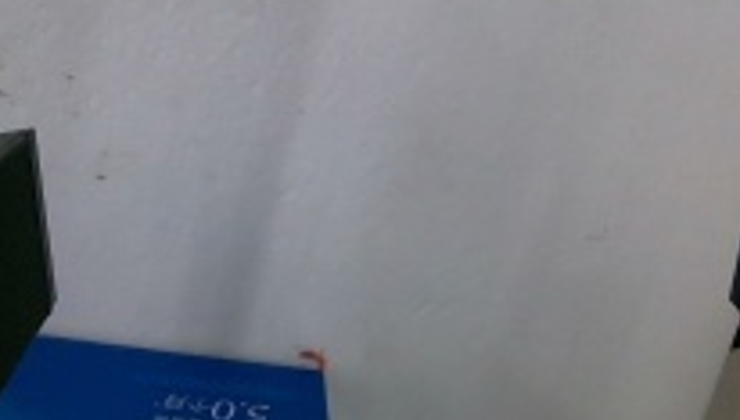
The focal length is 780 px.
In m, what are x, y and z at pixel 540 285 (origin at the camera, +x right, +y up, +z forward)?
(0.056, -0.025, 0.267)

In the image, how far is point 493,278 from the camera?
263mm

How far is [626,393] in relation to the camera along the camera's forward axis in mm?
287

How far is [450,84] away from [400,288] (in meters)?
0.070

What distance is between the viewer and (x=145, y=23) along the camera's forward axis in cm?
21.9

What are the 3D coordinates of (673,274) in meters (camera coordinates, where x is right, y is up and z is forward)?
(0.102, -0.021, 0.272)

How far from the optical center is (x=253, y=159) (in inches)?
9.38

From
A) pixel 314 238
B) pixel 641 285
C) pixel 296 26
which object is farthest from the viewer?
pixel 641 285

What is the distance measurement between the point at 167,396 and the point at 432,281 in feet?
0.299

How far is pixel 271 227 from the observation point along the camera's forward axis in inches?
9.72

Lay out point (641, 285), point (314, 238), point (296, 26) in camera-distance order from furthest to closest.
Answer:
1. point (641, 285)
2. point (314, 238)
3. point (296, 26)

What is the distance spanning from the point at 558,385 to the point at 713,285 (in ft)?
0.206

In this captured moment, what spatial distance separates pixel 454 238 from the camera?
256 millimetres

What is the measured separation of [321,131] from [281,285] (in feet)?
0.175

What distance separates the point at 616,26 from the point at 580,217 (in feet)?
0.204

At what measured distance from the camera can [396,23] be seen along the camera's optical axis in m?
0.229

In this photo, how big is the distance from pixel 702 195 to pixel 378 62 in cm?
11.7

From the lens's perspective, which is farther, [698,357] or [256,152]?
[698,357]

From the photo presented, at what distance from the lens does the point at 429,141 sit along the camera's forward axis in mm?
243

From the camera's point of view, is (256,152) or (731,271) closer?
(256,152)

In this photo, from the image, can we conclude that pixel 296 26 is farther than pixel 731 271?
No

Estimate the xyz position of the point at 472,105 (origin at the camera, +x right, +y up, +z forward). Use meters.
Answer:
(0.031, 0.032, 0.241)

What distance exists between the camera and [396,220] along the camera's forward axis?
251mm
